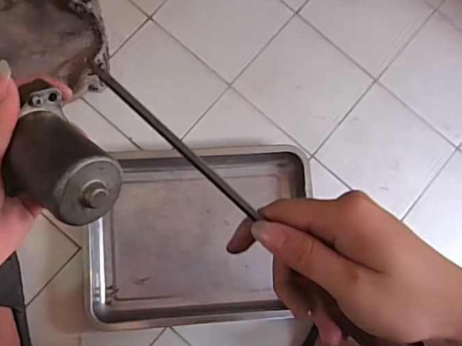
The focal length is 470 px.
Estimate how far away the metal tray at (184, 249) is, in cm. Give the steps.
Endpoints: (95, 326), (306, 156)
Real span ≈ 46.1 cm
Apparent span = sqrt((306 - 95)^2 + (326 - 156)^2) = 271 px
Depth = focal length * real span / apparent span = 470 * 46.1 / 271 = 80.0 cm
